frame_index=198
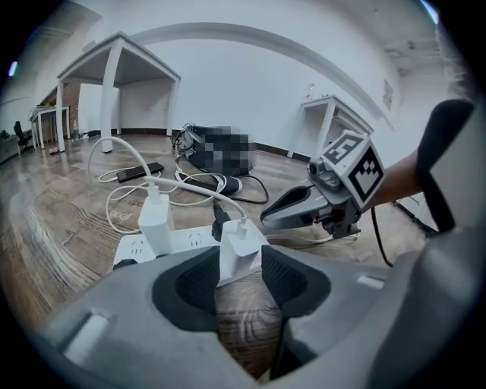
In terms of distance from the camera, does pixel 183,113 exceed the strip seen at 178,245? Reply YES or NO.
YES

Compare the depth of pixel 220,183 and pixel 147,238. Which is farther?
pixel 220,183

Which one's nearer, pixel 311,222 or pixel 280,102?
pixel 311,222

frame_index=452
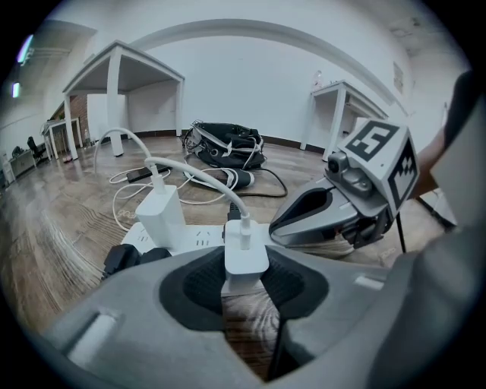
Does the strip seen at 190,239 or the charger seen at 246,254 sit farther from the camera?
the strip

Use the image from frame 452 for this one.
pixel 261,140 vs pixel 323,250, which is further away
pixel 261,140

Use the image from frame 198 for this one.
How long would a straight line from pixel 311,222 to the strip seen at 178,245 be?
around 187 mm

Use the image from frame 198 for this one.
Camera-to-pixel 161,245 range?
around 102 mm

